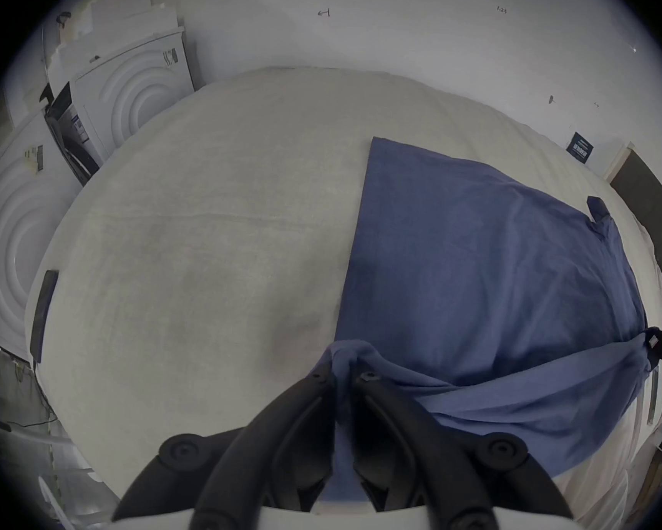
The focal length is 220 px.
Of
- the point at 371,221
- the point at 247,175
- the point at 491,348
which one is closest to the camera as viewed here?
the point at 491,348

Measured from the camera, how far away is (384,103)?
0.350 meters

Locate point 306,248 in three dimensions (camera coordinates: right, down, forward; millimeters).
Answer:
(-19, -13, 170)

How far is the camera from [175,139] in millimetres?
300

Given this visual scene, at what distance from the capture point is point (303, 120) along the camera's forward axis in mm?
290

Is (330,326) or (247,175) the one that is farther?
(247,175)

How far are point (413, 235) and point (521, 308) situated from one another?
0.117 meters

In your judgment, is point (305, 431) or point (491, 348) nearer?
point (305, 431)

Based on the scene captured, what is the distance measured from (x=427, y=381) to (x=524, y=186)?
302 mm

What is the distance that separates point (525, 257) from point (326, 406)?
0.743 ft

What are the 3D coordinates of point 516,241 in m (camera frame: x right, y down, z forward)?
(0.194, -0.027, 0.173)

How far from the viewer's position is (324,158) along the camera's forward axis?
0.760 feet

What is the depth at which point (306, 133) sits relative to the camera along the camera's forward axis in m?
0.266

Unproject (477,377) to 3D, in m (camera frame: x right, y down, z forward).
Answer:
(0.104, 0.080, 0.119)

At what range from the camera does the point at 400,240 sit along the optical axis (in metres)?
0.172

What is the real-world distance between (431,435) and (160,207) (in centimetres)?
30.6

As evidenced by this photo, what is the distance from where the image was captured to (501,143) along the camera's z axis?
30.6 cm

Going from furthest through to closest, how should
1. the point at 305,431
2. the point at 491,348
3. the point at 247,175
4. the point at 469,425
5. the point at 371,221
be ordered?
the point at 247,175, the point at 371,221, the point at 491,348, the point at 469,425, the point at 305,431

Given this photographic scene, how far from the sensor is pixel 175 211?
0.656 ft

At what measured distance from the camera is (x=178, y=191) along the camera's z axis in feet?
0.711

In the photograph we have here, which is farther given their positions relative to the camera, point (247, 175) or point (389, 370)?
point (247, 175)

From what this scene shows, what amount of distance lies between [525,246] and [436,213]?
0.364 feet

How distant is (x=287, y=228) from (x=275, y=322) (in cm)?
7.9
